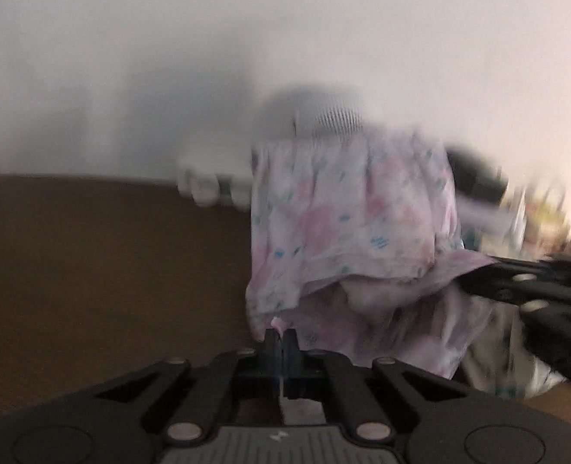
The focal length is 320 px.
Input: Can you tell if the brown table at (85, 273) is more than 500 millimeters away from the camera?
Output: no
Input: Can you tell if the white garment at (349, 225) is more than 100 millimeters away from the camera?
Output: yes
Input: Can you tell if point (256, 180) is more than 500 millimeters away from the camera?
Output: no
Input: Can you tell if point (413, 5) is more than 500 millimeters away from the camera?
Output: no
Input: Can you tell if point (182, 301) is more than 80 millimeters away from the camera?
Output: yes
